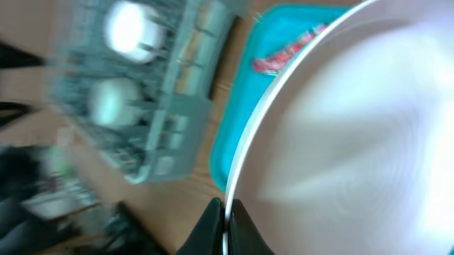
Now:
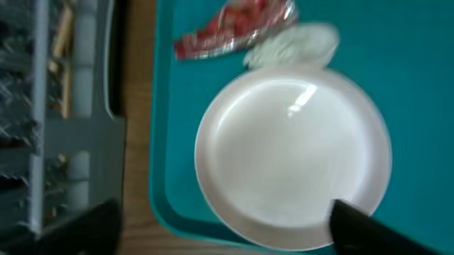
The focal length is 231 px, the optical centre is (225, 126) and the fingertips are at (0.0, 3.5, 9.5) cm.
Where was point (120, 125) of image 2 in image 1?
[209, 105]
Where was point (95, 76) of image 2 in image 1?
[202, 73]
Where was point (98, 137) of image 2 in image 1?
[194, 109]
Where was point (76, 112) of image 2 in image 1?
[186, 92]
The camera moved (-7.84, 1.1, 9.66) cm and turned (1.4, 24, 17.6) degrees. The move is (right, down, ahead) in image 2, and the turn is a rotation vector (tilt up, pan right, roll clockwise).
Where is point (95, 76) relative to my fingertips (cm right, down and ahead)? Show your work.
Match in image 1: (202, 73)
Lens distortion: small
Without the rotation = (202, 73) rotated by (-1.4, -24, -17.6) degrees = (78, 98)
Parallax in y = 98 - 76 = 22 px
Pixels from centre = 98 - 126 = -28 px
Depth = (focal length * move down - pixels from centre * move ahead) / parallax = (231 * 1.1 - (-28) * 9.66) / 22 = (254.1 - (-270.48)) / 22 = 524.58 / 22 = 23.8 cm
Right of the camera: about -13.5 cm
Down from the camera: about -5.3 cm
From the fingertips = (right, down, depth) - fingertips = (-13.5, -5.3, 23.8) - (0.0, 3.5, 9.5) = (-13.5, -8.8, 14.3) cm
Between the fingers? no
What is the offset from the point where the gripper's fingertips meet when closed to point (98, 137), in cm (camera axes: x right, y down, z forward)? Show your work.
Match in image 1: (194, 109)
Lens distortion: small, but the point shifts too little to triangulate reliably
Depth: about 24.6 cm
Right of the camera = (x - centre x) * depth / focal length = (98 - 225) * 24.6 / 231 = -13.5 cm
Down from the camera = (y - centre y) * depth / focal length = (137 - 126) * 24.6 / 231 = 1.2 cm
From the fingertips = (right, down, depth) - fingertips = (-13.5, 1.2, 24.6) - (0.0, 3.5, 9.5) = (-13.5, -2.3, 15.1) cm
Between the fingers? no
